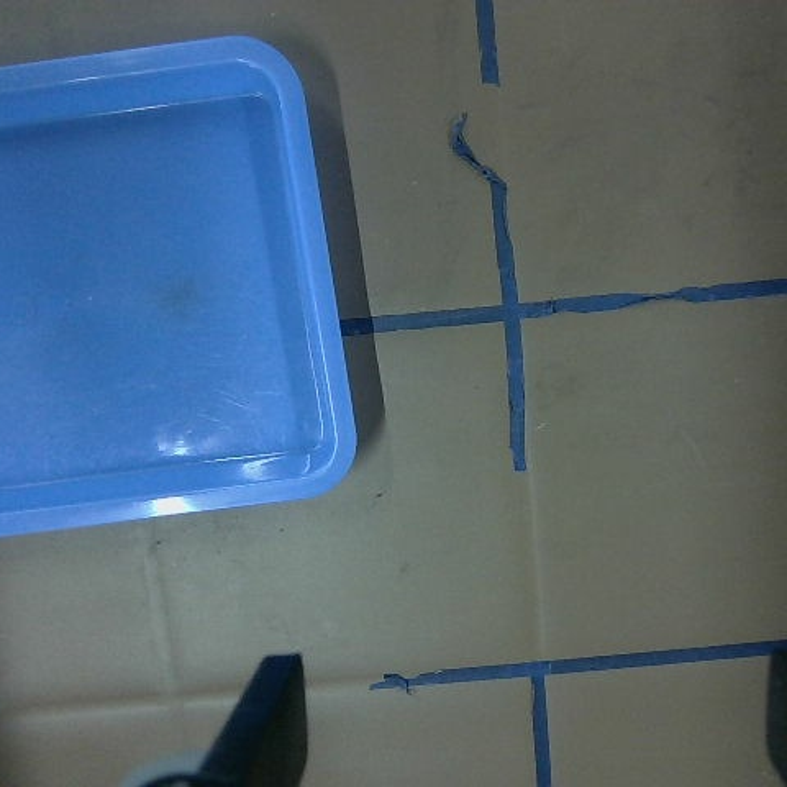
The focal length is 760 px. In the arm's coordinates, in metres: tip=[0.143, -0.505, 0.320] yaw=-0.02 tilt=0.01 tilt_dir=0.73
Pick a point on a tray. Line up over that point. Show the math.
Tray: at (128, 279)
Spot straight below the gripper: (492, 432)
Offset right in the image ≈ -0.219 m
Offset up in the image ≈ 0.101 m
Image right, in the arm's axes = (cos(yaw), sin(yaw)) = (cos(-0.02), sin(-0.02)) = (1.000, -0.020)
Image up, in the arm's axes = (-sin(yaw), cos(yaw)) = (0.020, 1.000)
Move = offset right * image right + offset up * image up = -0.219 * (1.000, -0.020) + 0.101 * (0.020, 1.000) = (-0.217, 0.105) m
Goal = tip + move = (0.143, -0.505) + (-0.217, 0.105) = (-0.074, -0.400) m
Length of the move = sqrt((-0.217)^2 + 0.105^2) = 0.241 m
Lined up before the move (within 0.02 m)? 0.241 >= 0.02, so no
